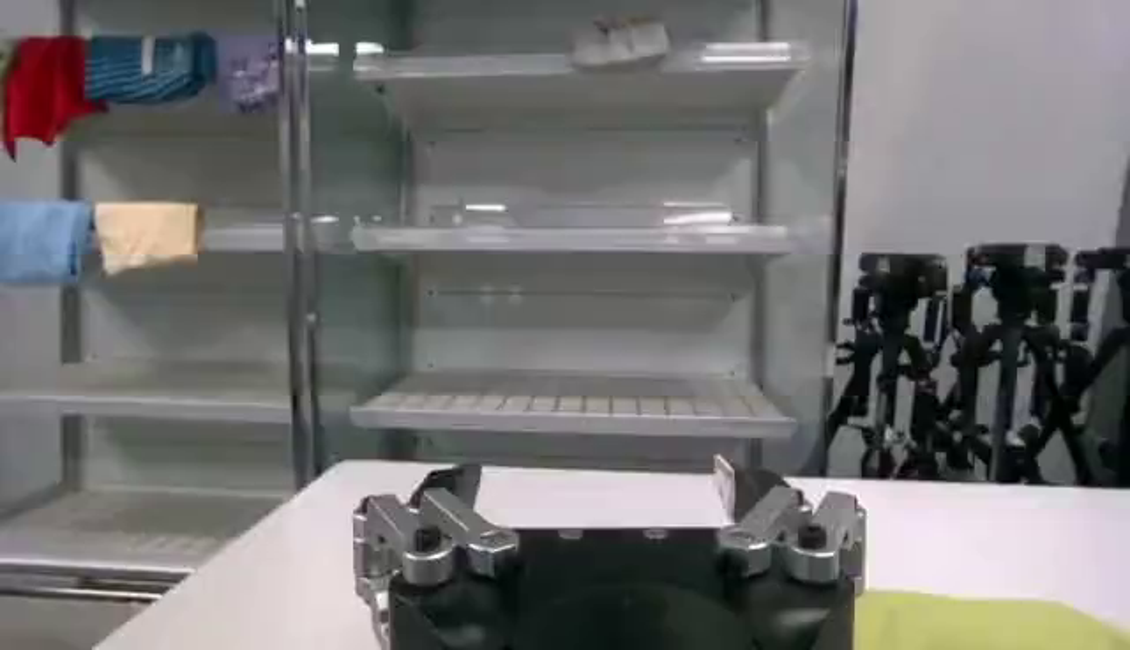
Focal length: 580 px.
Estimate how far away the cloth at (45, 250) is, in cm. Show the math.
True size ≈ 17.1 cm
Endpoints: (45, 202), (45, 283)
Apparent size = 283 − 202 = 81 px
Distance = focal length × true size / apparent size = 580 × 17.1 / 81 = 122.4 cm
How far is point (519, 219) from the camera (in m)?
1.529
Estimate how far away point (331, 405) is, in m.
1.146
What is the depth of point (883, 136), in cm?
162.7
